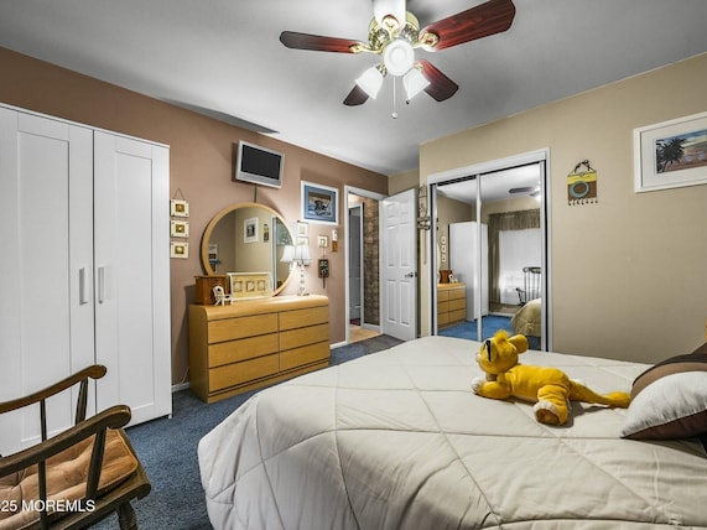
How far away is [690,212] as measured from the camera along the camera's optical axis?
2.20 meters

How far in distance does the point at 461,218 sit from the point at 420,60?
2.03 metres

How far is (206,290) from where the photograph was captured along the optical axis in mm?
2990

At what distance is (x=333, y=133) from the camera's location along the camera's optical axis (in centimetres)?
353

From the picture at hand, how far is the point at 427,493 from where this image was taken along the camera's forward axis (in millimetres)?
767

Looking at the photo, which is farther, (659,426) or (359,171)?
(359,171)

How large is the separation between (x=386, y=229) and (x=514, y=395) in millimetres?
3785

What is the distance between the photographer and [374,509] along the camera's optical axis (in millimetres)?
833

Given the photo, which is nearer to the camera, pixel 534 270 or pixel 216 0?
pixel 216 0

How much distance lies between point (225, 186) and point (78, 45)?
1412 millimetres

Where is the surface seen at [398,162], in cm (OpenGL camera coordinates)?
(67, 151, -459)

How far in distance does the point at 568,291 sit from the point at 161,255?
11.4ft

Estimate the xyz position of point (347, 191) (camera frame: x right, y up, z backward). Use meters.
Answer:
(-0.07, 1.07, -4.54)

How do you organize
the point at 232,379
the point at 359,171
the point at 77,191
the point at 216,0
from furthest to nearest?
the point at 359,171
the point at 232,379
the point at 77,191
the point at 216,0

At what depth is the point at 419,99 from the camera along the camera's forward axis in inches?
111

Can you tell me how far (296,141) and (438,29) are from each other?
8.43 feet

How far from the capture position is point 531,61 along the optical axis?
2241mm

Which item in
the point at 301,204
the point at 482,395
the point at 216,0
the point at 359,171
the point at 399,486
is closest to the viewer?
the point at 399,486

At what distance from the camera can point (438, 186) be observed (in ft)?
12.7

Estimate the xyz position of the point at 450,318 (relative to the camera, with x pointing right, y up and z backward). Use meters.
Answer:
(1.19, -0.66, -3.77)

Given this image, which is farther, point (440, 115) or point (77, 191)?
point (440, 115)

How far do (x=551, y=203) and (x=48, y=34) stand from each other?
4007 mm

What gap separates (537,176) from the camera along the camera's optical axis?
3.02 m
